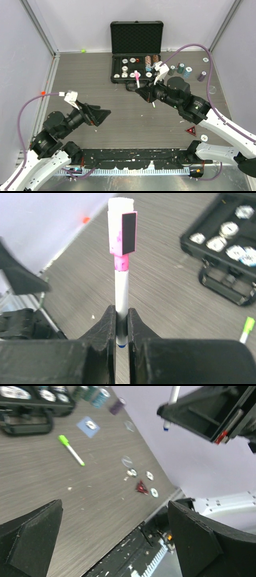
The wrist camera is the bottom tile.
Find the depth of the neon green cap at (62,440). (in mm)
Around 502 mm
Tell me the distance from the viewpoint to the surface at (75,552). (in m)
Around 0.395 m
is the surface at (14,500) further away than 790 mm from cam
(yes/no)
No
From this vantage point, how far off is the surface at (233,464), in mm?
Around 729 mm
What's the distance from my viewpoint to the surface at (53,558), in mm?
Around 358 mm
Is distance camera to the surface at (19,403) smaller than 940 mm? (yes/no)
Yes
